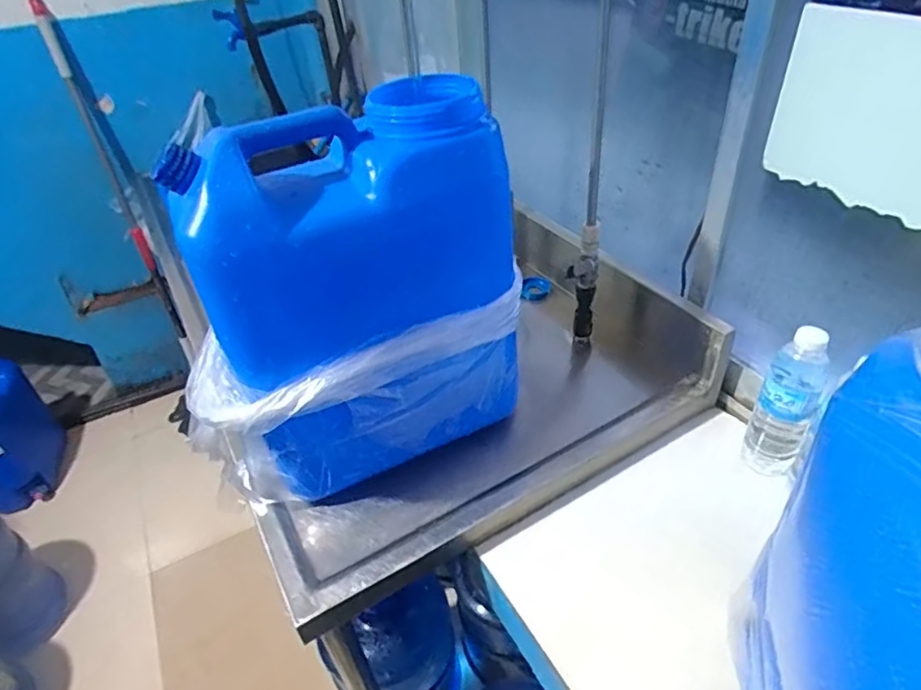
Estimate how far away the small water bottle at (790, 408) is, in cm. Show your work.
Edge pixels: (814, 325), (763, 473)
True size ≈ 18.5 cm
Size in the image = √((814 − 763)² + (473 − 325)²) = 157 px
Focal length ≈ 580 px
Depth = focal length × true size / size in the image = 580 × 18.5 / 157 = 68.3 cm
